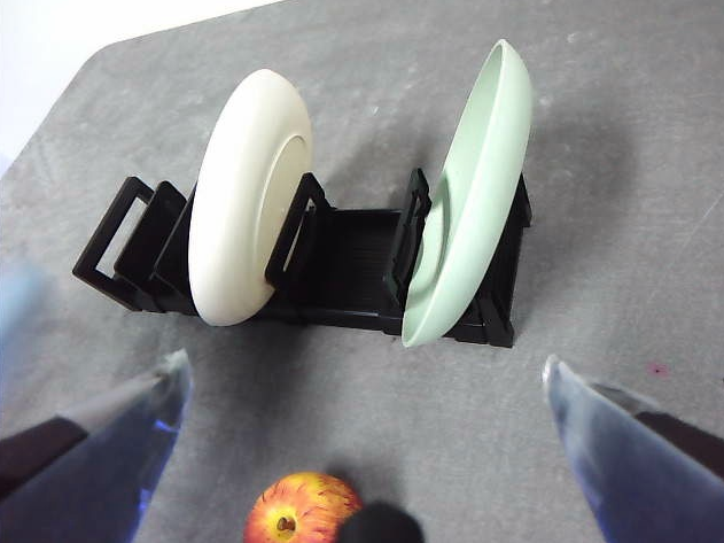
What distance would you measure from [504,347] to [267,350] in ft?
0.669

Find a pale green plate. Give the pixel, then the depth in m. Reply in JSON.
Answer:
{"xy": [477, 186], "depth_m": 0.246}

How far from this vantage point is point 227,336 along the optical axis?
48.3 centimetres

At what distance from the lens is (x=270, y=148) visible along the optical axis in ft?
1.123

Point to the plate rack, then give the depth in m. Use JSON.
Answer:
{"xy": [341, 266], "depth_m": 0.469}

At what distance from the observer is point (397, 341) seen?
0.412 m

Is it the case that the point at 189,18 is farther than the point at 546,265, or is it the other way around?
the point at 189,18

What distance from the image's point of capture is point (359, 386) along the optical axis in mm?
405

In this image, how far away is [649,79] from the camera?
44.1cm

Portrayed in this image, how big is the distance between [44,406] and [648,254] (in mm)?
568

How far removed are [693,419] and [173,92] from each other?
29.38 inches

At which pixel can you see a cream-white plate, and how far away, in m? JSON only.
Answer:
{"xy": [249, 208], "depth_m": 0.331}

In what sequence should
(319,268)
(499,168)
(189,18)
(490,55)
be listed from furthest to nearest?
(189,18) → (319,268) → (490,55) → (499,168)

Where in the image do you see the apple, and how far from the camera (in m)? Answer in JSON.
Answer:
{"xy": [303, 509], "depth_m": 0.303}

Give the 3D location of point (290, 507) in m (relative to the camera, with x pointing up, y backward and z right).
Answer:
(-0.140, -0.309, -0.042)

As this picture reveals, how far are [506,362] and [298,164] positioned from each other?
221 millimetres

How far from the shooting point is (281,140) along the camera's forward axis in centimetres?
35.8

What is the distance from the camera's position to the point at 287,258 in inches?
17.63

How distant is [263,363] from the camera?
45.2 centimetres

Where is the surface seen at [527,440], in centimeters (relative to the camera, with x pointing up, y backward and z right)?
(-11.0, -33.6, 10.8)

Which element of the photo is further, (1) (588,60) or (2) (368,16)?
(2) (368,16)
